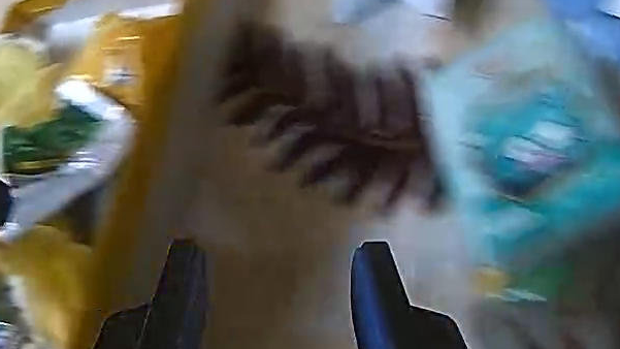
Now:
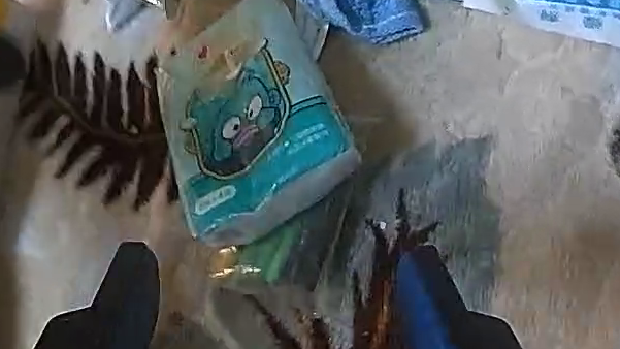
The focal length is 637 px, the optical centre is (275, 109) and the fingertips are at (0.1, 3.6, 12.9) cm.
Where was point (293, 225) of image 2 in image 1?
[573, 255]
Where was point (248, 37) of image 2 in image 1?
[547, 62]
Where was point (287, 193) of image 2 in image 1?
[586, 224]
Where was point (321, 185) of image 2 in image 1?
[616, 221]
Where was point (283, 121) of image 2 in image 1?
[588, 154]
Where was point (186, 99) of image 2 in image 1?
[461, 113]
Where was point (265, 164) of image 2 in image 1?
[567, 194]
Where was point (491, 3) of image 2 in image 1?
out of view
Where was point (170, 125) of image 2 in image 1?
[442, 137]
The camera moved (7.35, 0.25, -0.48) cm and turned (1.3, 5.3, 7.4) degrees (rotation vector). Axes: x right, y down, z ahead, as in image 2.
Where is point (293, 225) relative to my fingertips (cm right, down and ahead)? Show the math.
In image 1: (573, 255)
Lens distortion: too large to triangulate
Depth ≈ 18.8 cm
Right of the camera = (x - centre x) · depth / focal length = (293 - 275) · 18.8 / 637 = 0.5 cm
Down from the camera = (y - centre y) · depth / focal length = (225 - 109) · 18.8 / 637 = 3.4 cm
Offset = (right, down, depth) - fingertips = (0.5, 3.4, 18.8) - (0.1, 3.6, 12.9) = (0.4, -0.2, 5.9) cm
Would the fingertips close on that exact spot? no
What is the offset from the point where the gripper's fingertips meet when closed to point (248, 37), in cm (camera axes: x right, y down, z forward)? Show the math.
In image 1: (547, 62)
Lens distortion: large, but it has little effect on this depth
Without the rotation = (547, 62) rotated by (-1.3, -5.3, -7.4) degrees = (473, 48)
Disparity in x = 473 - 248 = 225 px
Pixels from centre = 473 - 275 = 198 px
Depth = (focal length · move right - pixels from centre · move ahead) / disparity = (637 · 7.35 - 198 · (-0.48)) / 225 = (4681.95 - (-95.04)) / 225 = 4776.99 / 225 = 21.2 cm
Right of the camera = (x - centre x) · depth / focal length = (248 - 275) · 21.2 / 637 = -0.9 cm
Down from the camera = (y - centre y) · depth / focal length = (37 - 109) · 21.2 / 637 = -2.4 cm
Offset = (right, down, depth) - fingertips = (-0.9, -2.4, 21.2) - (0.1, 3.6, 12.9) = (-1.0, -6.0, 8.3) cm
Would the fingertips close on that exact spot? no
